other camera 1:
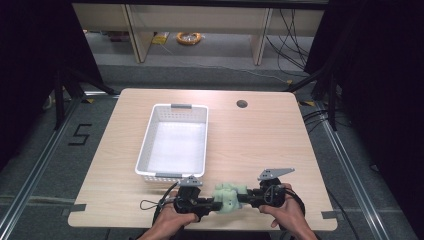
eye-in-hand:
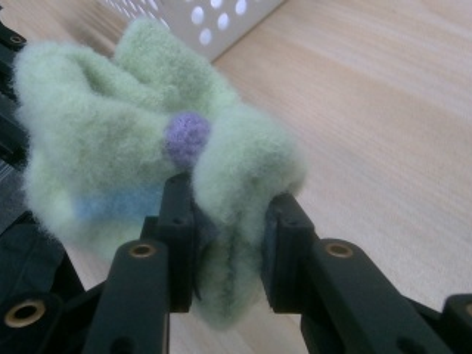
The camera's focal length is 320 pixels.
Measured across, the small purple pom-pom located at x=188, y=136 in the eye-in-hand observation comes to 1.0 cm.
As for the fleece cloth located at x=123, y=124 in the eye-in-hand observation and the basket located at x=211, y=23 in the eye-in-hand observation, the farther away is the basket.
